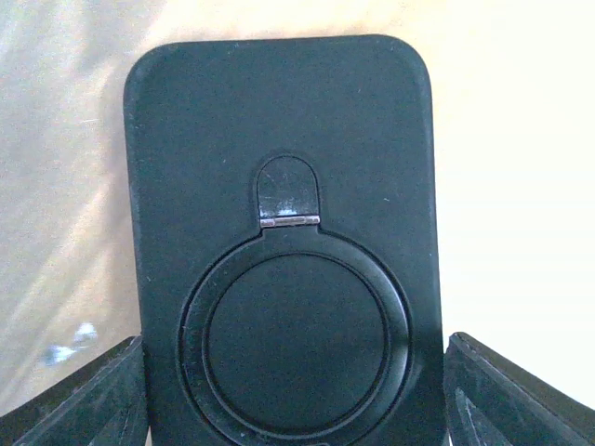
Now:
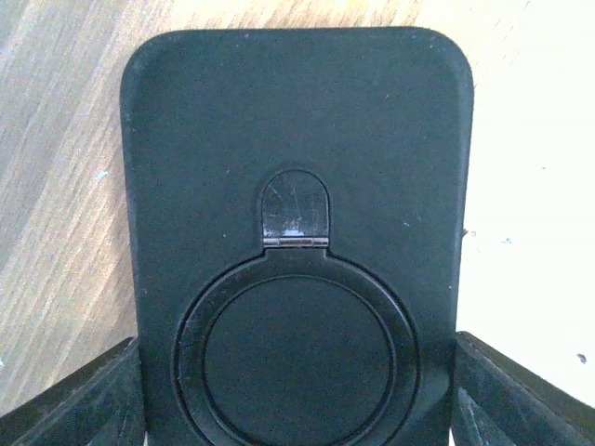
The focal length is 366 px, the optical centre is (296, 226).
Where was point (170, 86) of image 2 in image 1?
moved
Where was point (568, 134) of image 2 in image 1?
out of view
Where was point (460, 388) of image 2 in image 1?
on the gripper
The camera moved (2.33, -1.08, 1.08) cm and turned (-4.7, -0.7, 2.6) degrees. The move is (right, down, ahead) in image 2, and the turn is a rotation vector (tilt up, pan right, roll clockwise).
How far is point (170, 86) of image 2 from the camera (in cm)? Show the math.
Same point in image 1: it moved, so can't triangulate
Depth ≈ 7.5 cm
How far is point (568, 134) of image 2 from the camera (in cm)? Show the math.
Same point in image 1: out of view, so can't triangulate
Depth ≈ 8.7 cm
